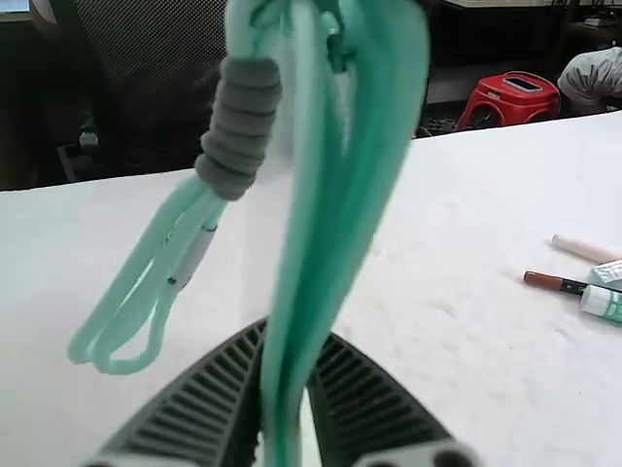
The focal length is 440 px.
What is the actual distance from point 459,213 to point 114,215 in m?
0.32

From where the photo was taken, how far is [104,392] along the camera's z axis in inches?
10.30

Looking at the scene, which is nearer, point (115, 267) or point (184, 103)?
point (115, 267)

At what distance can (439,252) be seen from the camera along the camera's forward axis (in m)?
0.37

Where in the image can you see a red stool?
(510,97)

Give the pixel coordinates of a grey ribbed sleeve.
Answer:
(244, 127)

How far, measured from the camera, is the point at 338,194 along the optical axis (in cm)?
9.4

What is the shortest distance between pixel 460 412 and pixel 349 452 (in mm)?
191

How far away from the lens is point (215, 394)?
9.5 centimetres

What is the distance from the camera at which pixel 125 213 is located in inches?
16.39

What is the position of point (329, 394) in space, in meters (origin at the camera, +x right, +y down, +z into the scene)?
(0.004, 0.036, 0.100)

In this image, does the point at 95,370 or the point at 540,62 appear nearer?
the point at 95,370

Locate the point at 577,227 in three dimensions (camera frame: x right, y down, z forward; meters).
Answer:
(0.238, -0.007, 0.395)

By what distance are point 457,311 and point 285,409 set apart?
0.751 ft

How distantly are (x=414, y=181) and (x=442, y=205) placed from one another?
5.1cm

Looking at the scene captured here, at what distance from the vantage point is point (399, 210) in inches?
16.44

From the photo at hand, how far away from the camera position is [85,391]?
262 mm

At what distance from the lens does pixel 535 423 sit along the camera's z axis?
0.799 ft

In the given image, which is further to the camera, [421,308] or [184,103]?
[184,103]
